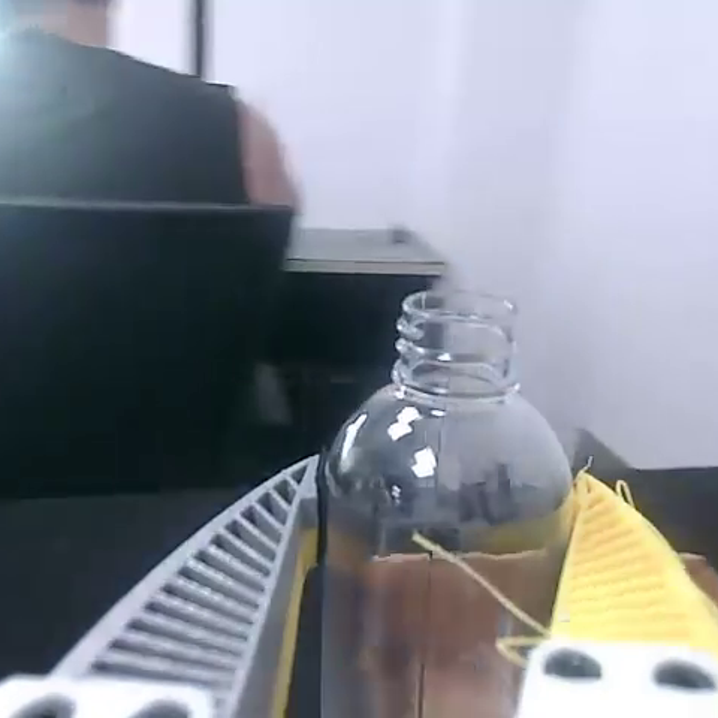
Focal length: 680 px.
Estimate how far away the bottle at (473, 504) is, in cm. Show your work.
Physical size: about 4.2 cm
Edge pixels: (325, 504), (572, 504)
Size in the image = 572 - 325 = 247 px
Depth = focal length * physical size / size in the image = 680 * 4.2 / 247 = 11.6 cm
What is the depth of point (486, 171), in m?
1.99
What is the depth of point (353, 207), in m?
2.16
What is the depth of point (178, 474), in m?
0.84
